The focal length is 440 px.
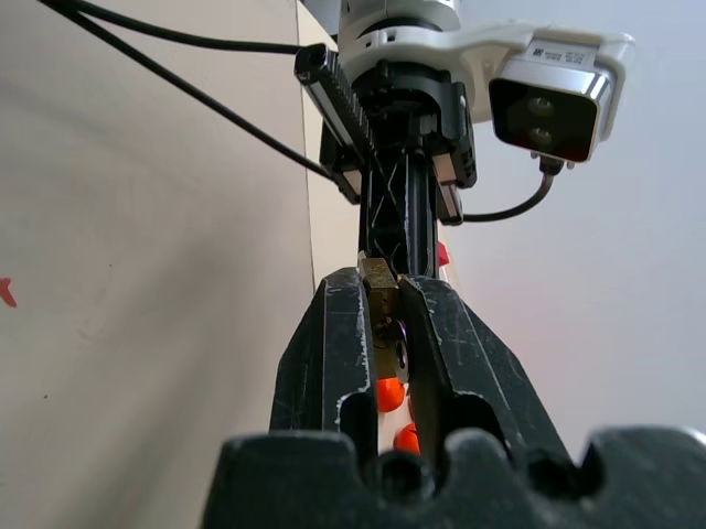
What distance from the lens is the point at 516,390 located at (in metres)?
0.063

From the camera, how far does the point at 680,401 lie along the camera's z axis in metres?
0.530

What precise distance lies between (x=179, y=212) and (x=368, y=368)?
0.724 feet

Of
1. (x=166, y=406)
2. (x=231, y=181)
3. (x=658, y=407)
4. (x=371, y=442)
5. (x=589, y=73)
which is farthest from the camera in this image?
(x=658, y=407)

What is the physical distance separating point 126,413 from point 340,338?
155mm

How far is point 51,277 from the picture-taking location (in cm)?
17.7

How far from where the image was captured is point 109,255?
0.205 m

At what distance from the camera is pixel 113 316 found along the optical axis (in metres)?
0.195

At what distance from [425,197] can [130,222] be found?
153 millimetres

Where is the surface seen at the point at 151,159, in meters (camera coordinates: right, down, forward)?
(-0.112, -0.060, 0.250)

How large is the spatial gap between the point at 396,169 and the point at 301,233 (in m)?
0.221

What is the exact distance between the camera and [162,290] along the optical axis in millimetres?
224

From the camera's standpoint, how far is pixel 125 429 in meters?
0.180

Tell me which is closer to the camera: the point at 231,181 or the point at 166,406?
the point at 166,406

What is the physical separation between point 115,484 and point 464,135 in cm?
18.8

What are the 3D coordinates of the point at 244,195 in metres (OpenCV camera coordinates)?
(-0.074, -0.049, 0.315)

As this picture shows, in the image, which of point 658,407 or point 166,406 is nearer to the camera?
point 166,406

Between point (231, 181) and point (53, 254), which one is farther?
point (231, 181)

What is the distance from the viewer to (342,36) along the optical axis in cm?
18.5

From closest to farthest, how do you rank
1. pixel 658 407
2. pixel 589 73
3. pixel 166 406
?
pixel 589 73 < pixel 166 406 < pixel 658 407

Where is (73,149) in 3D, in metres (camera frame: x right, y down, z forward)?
(-0.131, -0.055, 0.207)

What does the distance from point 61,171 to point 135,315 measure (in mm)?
74

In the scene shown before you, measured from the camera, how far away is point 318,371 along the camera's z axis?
0.210ft
